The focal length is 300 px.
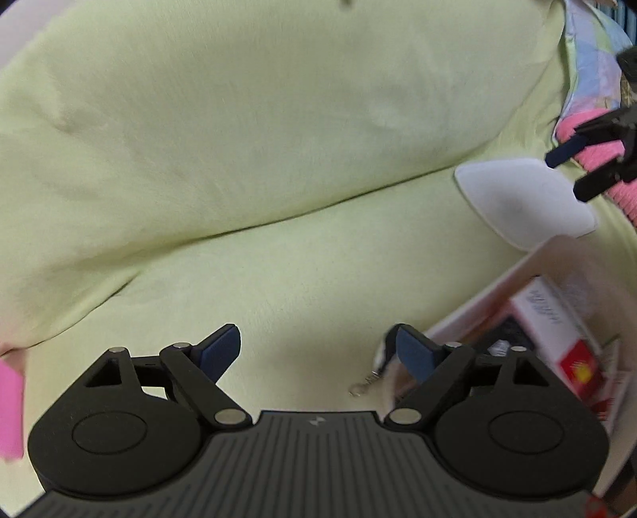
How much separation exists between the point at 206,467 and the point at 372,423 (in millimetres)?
37

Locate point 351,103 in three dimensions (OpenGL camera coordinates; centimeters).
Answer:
(4.3, 21.3, -36.8)

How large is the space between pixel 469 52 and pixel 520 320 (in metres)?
0.41

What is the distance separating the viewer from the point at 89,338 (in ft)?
1.34

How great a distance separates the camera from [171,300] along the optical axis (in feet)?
1.44

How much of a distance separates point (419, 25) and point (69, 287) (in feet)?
2.34

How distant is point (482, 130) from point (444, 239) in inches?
10.10

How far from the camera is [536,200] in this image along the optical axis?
0.45 m

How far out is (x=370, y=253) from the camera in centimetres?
43.2

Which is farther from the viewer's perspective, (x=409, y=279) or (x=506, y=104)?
(x=506, y=104)

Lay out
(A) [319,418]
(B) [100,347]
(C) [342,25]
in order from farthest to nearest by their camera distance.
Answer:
1. (B) [100,347]
2. (C) [342,25]
3. (A) [319,418]

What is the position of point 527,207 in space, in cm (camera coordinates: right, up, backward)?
(37.2, 9.2, -43.5)

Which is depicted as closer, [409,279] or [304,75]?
[304,75]

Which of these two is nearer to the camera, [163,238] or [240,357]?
[240,357]

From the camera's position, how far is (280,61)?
304 mm

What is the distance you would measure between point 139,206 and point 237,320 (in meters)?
0.22

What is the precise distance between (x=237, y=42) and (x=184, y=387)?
14.06 inches

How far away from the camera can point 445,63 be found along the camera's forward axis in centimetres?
35.4

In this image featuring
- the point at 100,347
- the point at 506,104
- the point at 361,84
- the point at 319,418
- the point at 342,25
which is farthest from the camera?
the point at 506,104

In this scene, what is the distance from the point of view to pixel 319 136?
1.291ft

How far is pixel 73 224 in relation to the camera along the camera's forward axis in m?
0.34

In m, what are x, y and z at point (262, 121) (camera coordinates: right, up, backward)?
(-0.074, 0.179, -0.354)

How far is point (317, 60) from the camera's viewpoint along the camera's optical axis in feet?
1.03
